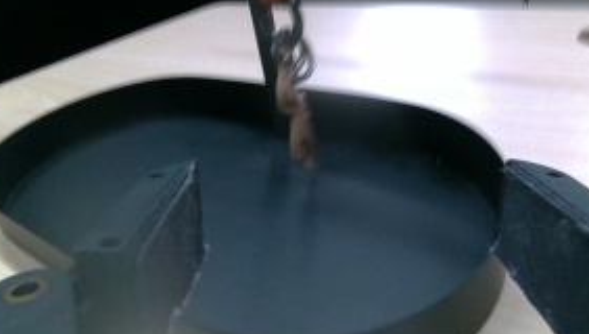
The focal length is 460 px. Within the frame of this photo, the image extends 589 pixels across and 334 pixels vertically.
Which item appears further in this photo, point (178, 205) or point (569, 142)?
point (569, 142)

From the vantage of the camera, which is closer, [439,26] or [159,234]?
[159,234]

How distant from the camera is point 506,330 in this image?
0.498 feet

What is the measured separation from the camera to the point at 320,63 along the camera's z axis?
40.6 cm

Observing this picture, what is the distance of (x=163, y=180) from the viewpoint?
0.093 m

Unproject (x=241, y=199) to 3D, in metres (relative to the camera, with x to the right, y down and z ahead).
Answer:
(-0.027, 0.017, 0.238)

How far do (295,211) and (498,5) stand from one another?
136.0cm

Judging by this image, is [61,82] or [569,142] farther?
[61,82]

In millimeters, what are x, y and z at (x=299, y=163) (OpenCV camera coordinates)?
(3, -2, 257)

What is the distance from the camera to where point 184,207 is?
9.0cm

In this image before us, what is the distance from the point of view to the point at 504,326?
15.3cm

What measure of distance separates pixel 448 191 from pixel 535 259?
131 mm

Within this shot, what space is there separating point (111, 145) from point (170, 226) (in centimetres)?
26.2

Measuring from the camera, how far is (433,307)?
12.7 centimetres

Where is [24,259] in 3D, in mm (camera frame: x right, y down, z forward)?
(-131, 45, 225)

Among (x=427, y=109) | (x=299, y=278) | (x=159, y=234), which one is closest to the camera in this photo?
(x=159, y=234)

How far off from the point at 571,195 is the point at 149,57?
19.54 inches

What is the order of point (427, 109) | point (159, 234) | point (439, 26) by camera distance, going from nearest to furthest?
1. point (159, 234)
2. point (427, 109)
3. point (439, 26)

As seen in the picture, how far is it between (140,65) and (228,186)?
0.293 m

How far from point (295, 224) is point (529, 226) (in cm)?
13.6

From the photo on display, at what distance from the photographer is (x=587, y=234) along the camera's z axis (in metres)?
0.069

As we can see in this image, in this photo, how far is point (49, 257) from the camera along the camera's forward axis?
19.7cm

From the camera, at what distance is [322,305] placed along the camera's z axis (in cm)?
17.0
